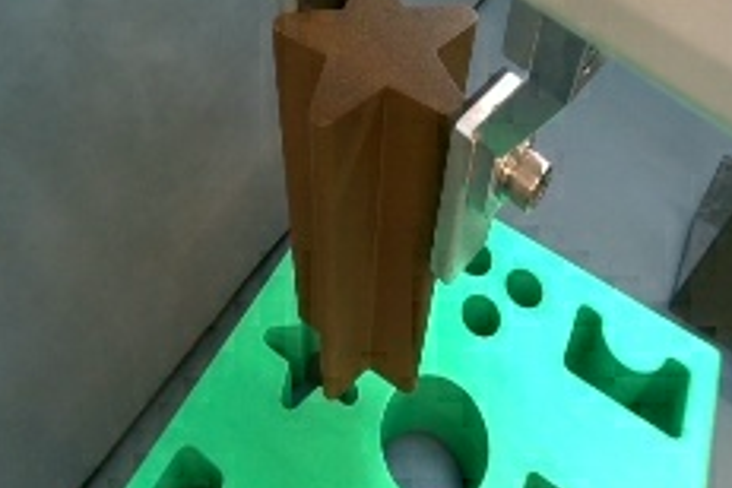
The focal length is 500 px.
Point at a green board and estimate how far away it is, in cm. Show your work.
Location: (578, 419)
Edge pixels: (150, 453), (708, 453)
Apparent size = 708 - 150 = 558 px
Actual size ≈ 26.8 cm
Depth = focal length · actual size / apparent size = 500 · 26.8 / 558 = 24.0 cm
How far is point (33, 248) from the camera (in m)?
0.25
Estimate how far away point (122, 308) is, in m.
0.28
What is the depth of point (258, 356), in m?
0.26
